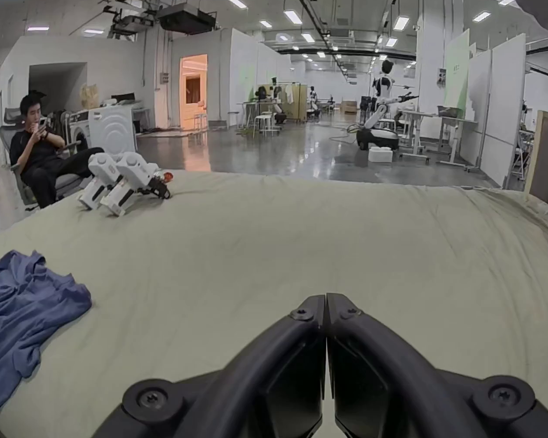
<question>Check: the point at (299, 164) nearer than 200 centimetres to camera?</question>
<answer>no</answer>
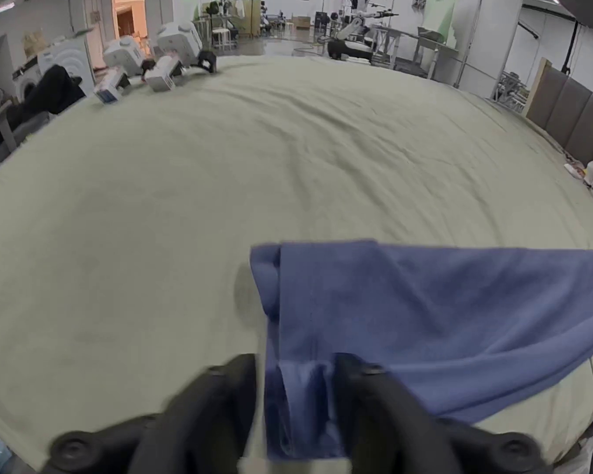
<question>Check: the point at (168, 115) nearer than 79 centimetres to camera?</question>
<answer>yes</answer>
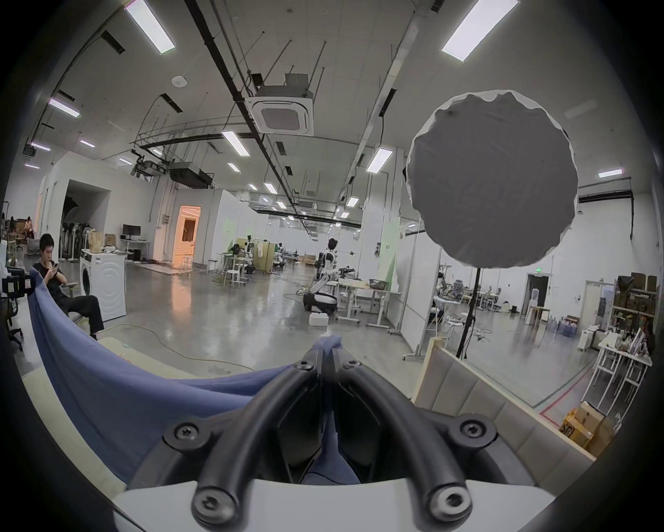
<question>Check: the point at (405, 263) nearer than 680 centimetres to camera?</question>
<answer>yes</answer>
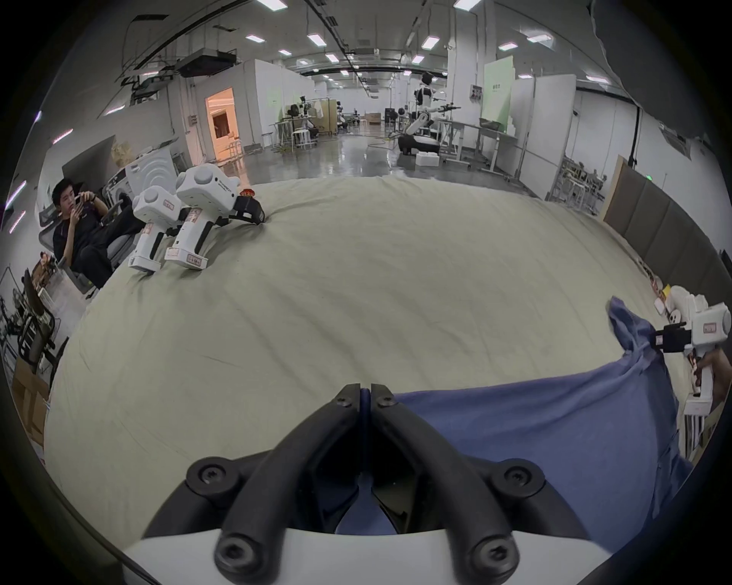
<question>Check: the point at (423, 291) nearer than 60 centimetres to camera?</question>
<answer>yes</answer>
